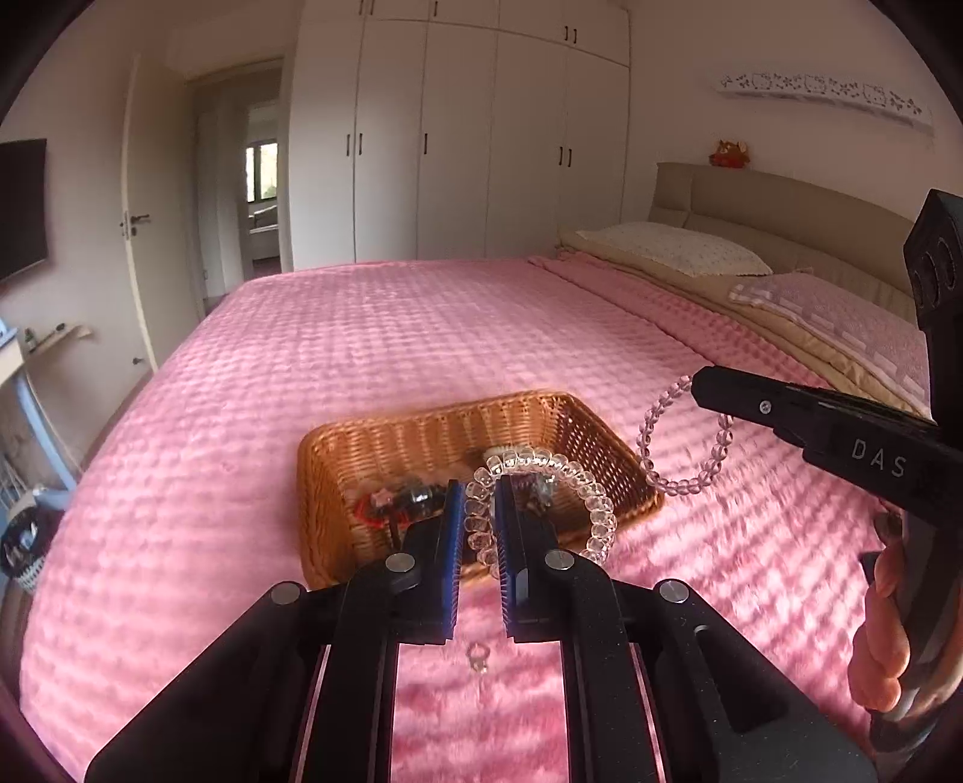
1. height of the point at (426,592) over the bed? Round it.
Its height is 19 centimetres.
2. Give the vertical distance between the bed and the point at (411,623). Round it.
Its height is 19 centimetres.
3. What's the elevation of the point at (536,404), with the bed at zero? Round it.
It's 5 centimetres up.
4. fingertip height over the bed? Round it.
I'd estimate 17 centimetres.
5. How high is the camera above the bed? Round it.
It's 26 centimetres up.
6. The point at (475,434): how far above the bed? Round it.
It's 3 centimetres up.
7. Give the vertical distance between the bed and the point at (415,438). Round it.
Its height is 3 centimetres.
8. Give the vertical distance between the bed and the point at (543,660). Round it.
It's 0 centimetres up.
